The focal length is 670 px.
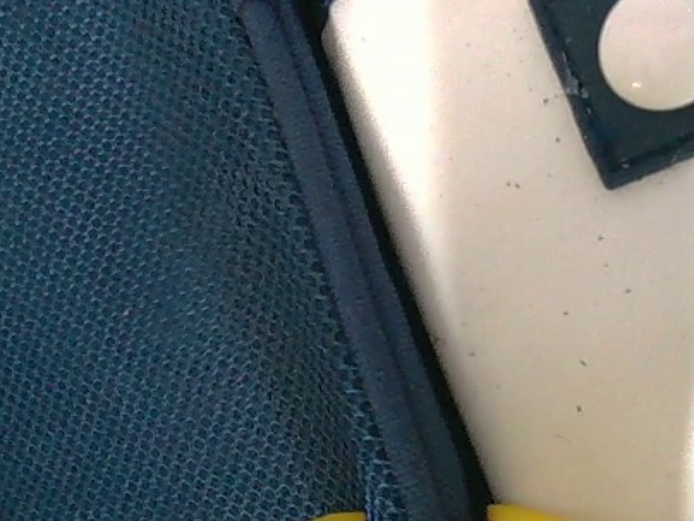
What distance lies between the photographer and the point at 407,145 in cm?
8.8

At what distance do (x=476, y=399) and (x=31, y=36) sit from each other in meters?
0.092

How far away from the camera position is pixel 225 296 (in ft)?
0.334

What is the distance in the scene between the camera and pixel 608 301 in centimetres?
7.5

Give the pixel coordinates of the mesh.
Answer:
(78, 219)

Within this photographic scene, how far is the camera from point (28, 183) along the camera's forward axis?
0.391ft

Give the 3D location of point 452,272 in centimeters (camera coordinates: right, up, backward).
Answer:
(1.4, -0.2, -8.6)

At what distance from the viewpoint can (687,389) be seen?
71 millimetres

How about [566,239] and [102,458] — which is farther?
[102,458]

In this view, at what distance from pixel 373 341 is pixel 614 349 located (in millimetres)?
30

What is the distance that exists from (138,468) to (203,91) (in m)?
0.060

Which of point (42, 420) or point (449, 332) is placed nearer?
point (449, 332)

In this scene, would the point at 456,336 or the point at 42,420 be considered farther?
the point at 42,420

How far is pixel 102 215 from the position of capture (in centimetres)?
11.2

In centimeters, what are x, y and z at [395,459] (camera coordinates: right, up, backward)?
(0.6, -2.5, -8.2)

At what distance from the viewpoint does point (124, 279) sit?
111 mm

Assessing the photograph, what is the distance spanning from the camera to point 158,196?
107 mm

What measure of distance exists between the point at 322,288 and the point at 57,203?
5.3cm
